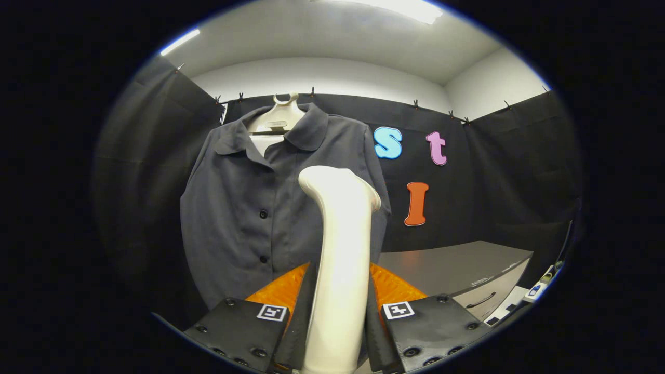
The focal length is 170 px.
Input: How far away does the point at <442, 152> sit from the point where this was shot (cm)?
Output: 104.3 cm.
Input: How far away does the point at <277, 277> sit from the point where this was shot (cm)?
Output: 27.0 cm.
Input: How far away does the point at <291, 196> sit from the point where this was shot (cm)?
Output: 30.1 cm.
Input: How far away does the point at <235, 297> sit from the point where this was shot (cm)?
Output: 23.6 cm.
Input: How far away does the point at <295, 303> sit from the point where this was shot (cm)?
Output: 7.4 cm.
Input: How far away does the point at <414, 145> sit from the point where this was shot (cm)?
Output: 104.1 cm.
